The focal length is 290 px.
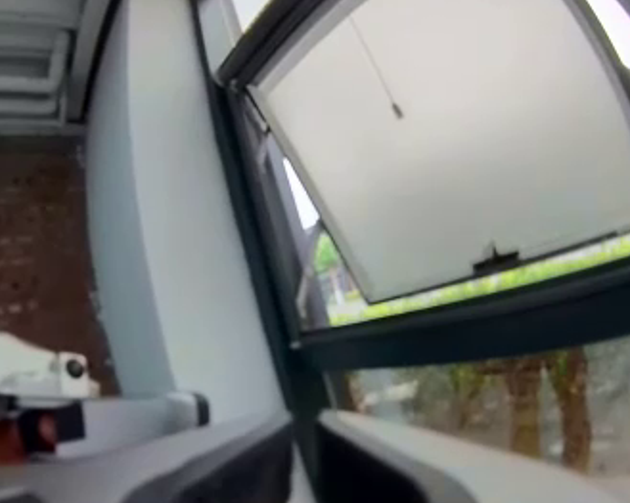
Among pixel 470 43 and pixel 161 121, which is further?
pixel 161 121

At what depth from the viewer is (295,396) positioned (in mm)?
650

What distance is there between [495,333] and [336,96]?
682 millimetres

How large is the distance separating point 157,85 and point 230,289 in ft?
1.986

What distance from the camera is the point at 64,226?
1286 mm

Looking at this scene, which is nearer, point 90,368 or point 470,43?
point 470,43

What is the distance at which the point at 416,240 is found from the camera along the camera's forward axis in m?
0.768

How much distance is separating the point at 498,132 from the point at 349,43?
0.425 meters

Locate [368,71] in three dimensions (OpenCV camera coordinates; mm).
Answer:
(137, -454, 668)

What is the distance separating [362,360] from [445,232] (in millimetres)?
395

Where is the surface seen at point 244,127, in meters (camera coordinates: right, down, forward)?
(-0.193, -0.349, 0.761)

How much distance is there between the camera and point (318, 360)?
62.1 cm

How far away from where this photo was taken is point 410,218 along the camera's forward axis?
0.755 metres

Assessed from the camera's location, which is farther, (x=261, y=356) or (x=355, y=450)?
(x=261, y=356)

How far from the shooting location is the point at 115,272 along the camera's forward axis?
0.803m

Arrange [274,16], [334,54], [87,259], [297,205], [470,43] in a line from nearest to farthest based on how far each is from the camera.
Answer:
[470,43]
[274,16]
[334,54]
[297,205]
[87,259]

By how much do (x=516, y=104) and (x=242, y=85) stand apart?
712mm

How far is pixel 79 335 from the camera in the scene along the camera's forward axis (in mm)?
1192

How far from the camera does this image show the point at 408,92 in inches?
25.15

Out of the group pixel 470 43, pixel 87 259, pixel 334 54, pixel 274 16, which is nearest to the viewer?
pixel 470 43

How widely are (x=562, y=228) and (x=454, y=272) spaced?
28.0 centimetres

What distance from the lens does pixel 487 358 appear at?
1.288ft

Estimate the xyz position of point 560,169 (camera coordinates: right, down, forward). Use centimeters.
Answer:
(52.2, -18.3, 51.0)
